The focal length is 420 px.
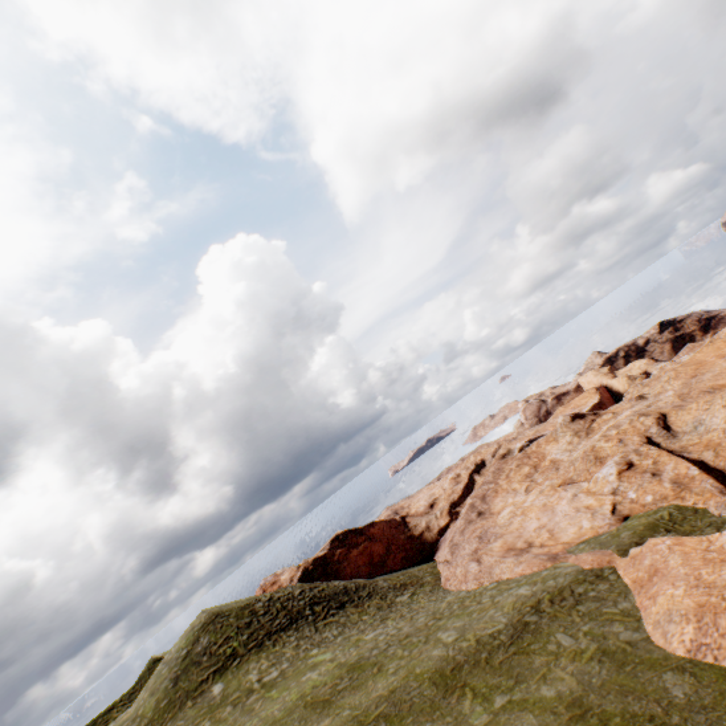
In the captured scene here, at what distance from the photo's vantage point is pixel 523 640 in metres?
18.7

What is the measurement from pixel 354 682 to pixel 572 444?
4044 centimetres

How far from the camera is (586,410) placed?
6758cm

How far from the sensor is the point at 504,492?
4982 centimetres

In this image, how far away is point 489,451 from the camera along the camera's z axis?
76.7 metres

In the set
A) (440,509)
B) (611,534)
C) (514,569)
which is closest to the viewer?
(611,534)

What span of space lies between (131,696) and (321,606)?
3285 centimetres

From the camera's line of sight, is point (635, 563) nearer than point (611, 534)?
Yes

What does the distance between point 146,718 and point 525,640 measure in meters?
29.3

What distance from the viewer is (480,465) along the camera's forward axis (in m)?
74.6

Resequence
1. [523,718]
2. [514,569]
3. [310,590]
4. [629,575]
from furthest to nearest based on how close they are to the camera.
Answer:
[310,590], [514,569], [629,575], [523,718]

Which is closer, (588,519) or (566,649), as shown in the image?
(566,649)

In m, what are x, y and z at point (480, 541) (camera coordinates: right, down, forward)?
(10.74, 16.35, 38.06)

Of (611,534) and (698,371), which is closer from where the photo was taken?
(611,534)

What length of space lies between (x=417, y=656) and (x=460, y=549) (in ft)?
65.7

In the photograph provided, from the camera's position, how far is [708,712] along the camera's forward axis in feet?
36.8

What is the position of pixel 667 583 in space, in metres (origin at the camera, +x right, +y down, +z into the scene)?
(12.52, 9.13, 17.02)

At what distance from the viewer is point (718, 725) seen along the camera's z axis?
10701 millimetres

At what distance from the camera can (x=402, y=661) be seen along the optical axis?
2163 cm

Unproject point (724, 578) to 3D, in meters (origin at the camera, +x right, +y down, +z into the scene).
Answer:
(13.35, 8.00, 15.25)

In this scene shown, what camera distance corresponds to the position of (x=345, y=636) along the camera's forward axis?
31.1m

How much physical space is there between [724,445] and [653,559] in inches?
641

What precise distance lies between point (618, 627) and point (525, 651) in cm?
390
